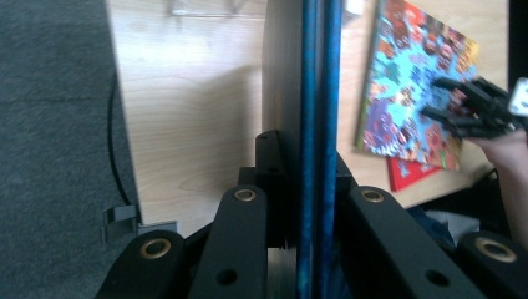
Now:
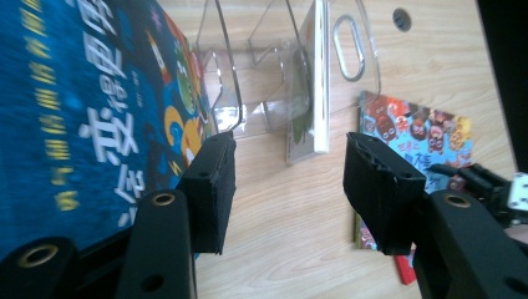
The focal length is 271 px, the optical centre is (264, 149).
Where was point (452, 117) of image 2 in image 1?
[464, 38]
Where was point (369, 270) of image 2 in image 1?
[364, 175]
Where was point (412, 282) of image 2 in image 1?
[401, 189]
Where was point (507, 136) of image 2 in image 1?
[507, 71]
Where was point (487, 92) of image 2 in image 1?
[498, 23]
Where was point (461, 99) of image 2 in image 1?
[474, 24]
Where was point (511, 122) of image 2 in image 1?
[512, 60]
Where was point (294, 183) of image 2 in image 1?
hidden
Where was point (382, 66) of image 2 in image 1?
out of view
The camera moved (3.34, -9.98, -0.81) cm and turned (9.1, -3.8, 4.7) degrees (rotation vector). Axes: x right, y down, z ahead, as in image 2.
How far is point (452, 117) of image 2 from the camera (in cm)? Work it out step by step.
Same point in image 1: (464, 38)
Lens distortion: small
Without the rotation = (464, 38) rotated by (-9.1, 3.8, -4.7) degrees = (473, 65)
Parallax in y = 65 − 117 = -52 px
Pixels from centre = 65 − 149 = -84 px
Depth = (focal length × move down − pixels from centre × move ahead) ÷ parallax = (271 × (-9.98) − (-84) × (-0.81)) ÷ (-52) = (-2704.58 − 68.04) ÷ (-52) = -2772.62 ÷ (-52) = 53.3 cm
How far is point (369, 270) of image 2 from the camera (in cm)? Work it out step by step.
Same point in image 1: (364, 175)
Lens distortion: small
Without the rotation = (364, 175) rotated by (-9.1, 3.8, -4.7) degrees = (392, 211)
Parallax in y = 211 − 270 = -59 px
Pixels from centre = 211 − 149 = 62 px
Depth = (focal length × move down − pixels from centre × move ahead) ÷ parallax = (271 × (-9.98) − 62 × (-0.81)) ÷ (-59) = (-2704.58 − (-50.22)) ÷ (-59) = -2654.36 ÷ (-59) = 45.0 cm
